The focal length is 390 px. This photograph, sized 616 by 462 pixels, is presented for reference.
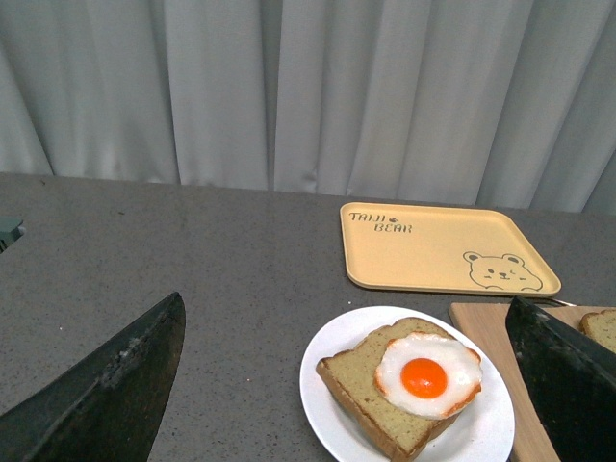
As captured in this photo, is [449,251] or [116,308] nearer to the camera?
[116,308]

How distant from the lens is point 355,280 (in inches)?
20.91

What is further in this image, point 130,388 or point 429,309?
point 429,309

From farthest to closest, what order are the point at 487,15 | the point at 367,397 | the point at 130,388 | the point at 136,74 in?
the point at 136,74, the point at 487,15, the point at 367,397, the point at 130,388

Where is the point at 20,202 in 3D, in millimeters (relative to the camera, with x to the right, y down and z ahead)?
(-508, -60, 673)

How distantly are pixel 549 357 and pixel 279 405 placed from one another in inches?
13.04

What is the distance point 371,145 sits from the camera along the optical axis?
2.264 feet

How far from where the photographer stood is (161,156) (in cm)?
74.1

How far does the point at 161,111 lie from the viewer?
69.1 cm

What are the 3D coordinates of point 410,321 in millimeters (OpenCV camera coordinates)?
(105, 87, 391)

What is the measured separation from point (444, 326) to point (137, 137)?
616 mm

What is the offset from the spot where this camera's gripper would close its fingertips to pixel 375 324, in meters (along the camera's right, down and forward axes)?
(0.068, 0.078, 0.331)

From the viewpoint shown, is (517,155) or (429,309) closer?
(429,309)

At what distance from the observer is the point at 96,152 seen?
2.431 ft

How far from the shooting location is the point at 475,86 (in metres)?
0.635

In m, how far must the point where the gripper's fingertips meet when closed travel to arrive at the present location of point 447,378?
0.290

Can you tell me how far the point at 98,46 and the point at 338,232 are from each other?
19.11 inches

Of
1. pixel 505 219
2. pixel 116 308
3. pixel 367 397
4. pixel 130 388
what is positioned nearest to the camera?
pixel 130 388

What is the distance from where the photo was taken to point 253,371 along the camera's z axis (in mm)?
405

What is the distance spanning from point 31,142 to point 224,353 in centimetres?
60.8

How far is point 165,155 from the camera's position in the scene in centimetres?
74.0

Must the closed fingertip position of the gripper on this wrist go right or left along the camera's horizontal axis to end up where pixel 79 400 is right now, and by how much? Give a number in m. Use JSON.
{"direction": "left", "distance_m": 0.046}

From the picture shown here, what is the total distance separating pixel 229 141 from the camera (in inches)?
27.79

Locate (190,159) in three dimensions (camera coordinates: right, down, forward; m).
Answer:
(-0.224, -0.148, 0.732)

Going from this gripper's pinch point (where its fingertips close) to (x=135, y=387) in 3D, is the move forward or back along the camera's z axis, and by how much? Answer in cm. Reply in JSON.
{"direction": "back", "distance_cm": 2.7}

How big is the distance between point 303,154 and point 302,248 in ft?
0.668

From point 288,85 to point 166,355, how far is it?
2.025 feet
